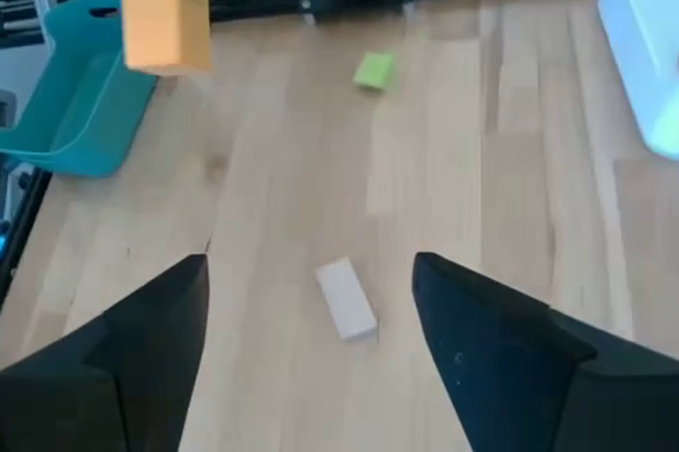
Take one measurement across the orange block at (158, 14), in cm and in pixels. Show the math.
Actual size ≈ 4.1 cm
Opposite edges: (122, 14), (208, 14)
Size in pixels = 208 - 122 = 86 px
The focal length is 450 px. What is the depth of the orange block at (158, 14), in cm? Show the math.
Depth = focal length × actual size / size in pixels = 450 × 4.1 / 86 = 21.5 cm
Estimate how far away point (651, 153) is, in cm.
33.8
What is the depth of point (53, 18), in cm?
53.8
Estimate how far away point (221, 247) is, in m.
0.423
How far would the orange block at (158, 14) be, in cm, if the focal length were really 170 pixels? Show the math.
Depth = focal length × actual size / size in pixels = 170 × 4.1 / 86 = 8.1 cm
